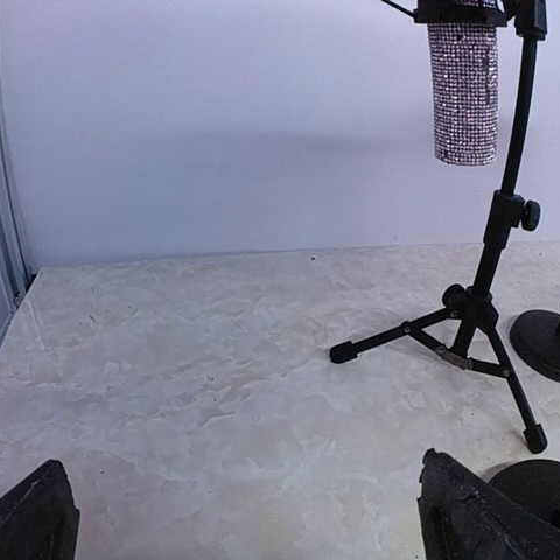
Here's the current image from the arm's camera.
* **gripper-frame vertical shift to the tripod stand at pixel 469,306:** Down by 5 cm.
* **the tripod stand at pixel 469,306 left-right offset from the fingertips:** Right by 17 cm.
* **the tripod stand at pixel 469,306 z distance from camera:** 28 cm.
